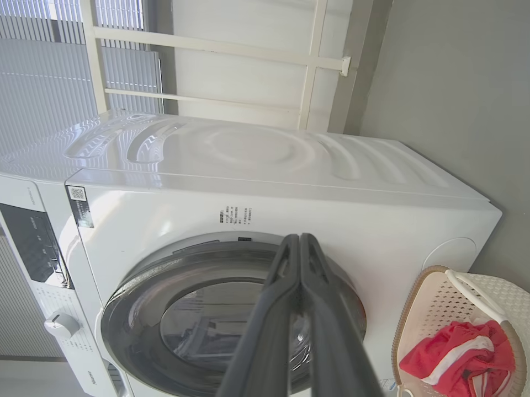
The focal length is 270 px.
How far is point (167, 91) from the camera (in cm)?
102.6
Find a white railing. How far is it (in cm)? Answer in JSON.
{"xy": [223, 47], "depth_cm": 96.2}
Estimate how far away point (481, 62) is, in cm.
52.2
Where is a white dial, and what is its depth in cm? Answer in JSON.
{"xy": [62, 326], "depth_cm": 43.6}
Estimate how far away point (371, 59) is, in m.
0.95
